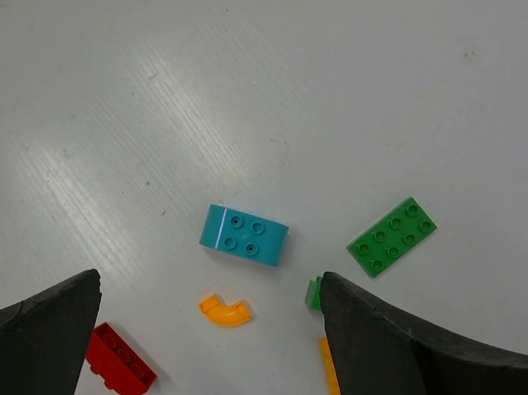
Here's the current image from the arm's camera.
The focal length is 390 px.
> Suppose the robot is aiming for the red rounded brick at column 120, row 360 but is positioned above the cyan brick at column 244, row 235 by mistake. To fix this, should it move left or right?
left
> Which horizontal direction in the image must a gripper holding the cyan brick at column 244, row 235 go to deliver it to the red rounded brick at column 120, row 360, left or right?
left
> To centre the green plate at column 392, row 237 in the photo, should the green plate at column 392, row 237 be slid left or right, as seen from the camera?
left
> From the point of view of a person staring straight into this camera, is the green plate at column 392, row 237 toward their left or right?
left
